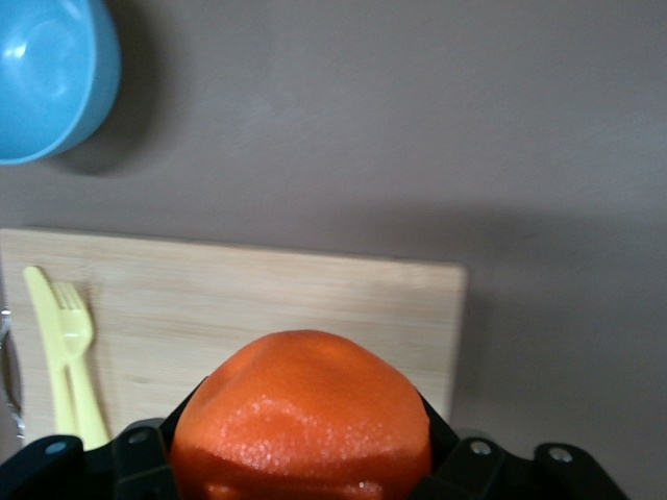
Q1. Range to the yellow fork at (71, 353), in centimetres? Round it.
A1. 30 cm

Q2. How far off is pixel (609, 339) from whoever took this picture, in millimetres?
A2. 267 mm

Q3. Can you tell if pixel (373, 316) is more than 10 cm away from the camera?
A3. Yep

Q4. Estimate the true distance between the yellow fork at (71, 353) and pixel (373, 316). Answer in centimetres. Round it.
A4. 22 cm

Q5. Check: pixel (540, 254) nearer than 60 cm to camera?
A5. Yep

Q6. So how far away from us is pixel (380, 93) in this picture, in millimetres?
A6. 253 mm

